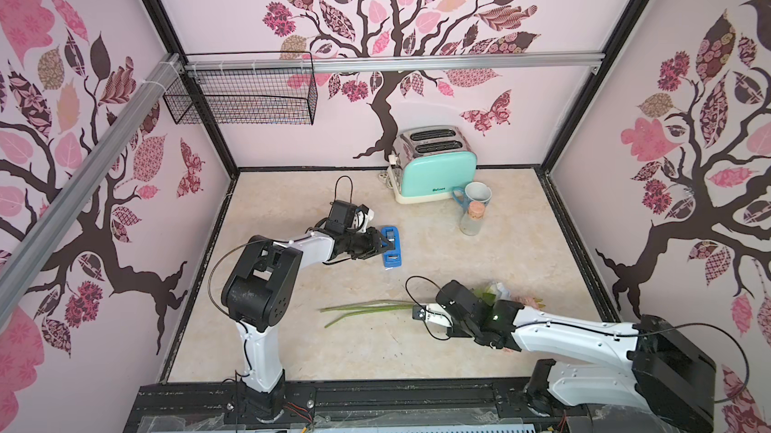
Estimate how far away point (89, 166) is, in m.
0.623
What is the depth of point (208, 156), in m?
1.119
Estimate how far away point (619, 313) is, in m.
0.933
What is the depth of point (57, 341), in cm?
58.4
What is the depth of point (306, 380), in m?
0.796
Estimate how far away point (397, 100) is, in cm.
107.8
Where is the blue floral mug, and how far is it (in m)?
(479, 191), 1.058 m
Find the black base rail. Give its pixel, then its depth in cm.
(494, 402), 75.7 cm
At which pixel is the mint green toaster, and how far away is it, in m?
(426, 162), 1.004 m
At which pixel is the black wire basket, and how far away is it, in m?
(230, 90), 0.963 m
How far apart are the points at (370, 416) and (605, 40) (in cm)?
114.7
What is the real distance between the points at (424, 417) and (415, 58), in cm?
92.5
